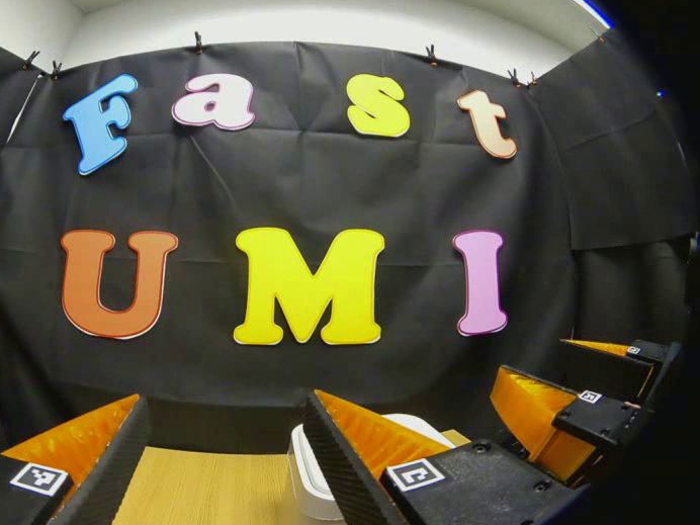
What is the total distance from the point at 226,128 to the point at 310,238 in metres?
0.361

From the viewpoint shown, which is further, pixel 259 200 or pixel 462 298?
pixel 462 298

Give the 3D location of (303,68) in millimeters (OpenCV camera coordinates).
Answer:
(-75, -618, 752)

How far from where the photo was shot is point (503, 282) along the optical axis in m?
0.824

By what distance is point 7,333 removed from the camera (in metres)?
0.375

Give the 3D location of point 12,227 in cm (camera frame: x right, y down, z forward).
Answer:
(-71.0, -9.3, 39.8)

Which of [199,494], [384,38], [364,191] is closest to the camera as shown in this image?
[199,494]

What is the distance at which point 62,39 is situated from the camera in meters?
0.474

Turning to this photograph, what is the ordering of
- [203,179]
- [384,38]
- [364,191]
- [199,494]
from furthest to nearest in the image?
[384,38], [364,191], [203,179], [199,494]

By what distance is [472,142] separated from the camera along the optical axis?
865mm

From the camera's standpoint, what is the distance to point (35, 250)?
0.438m

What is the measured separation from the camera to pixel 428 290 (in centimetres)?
75.3

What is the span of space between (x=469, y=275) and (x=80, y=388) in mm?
970

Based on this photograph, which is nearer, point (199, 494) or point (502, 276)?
point (199, 494)

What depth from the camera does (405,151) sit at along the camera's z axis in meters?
0.805

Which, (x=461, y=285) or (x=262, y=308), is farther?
(x=461, y=285)

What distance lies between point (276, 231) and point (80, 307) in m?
0.474

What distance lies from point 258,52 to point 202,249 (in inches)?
26.81

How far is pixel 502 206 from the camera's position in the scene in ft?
2.785

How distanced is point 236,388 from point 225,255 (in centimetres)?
32.7

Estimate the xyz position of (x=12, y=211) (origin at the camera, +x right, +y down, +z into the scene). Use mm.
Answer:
(-716, -135, 398)

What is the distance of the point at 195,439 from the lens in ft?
1.818

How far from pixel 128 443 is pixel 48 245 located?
68.7 centimetres
